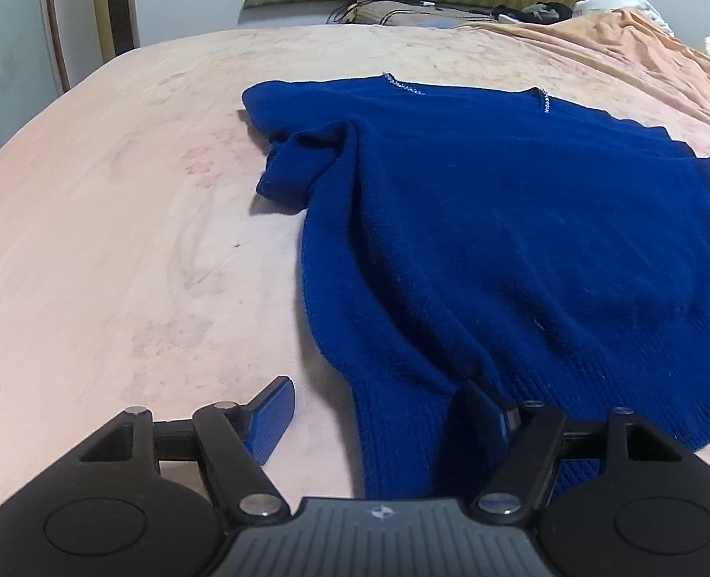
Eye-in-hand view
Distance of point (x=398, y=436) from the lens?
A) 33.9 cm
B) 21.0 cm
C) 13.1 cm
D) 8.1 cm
C
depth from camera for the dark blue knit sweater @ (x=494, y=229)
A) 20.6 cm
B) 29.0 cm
A
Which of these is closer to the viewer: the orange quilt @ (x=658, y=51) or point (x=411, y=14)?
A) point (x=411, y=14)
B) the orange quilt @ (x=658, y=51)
B
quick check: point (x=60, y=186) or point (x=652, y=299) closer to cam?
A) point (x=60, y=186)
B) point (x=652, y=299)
B
